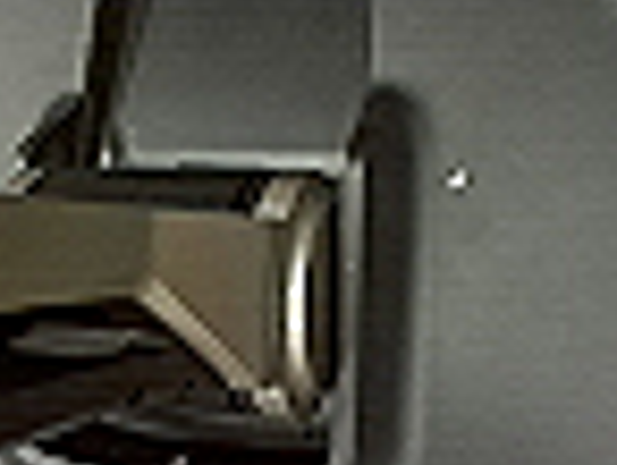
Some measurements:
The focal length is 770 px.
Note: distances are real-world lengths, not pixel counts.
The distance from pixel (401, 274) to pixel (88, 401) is 18.2 centimetres.
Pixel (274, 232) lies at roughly 33.5 centimetres from the camera.
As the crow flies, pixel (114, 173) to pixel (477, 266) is 18.9 centimetres.
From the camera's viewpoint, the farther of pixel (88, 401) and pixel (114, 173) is pixel (114, 173).
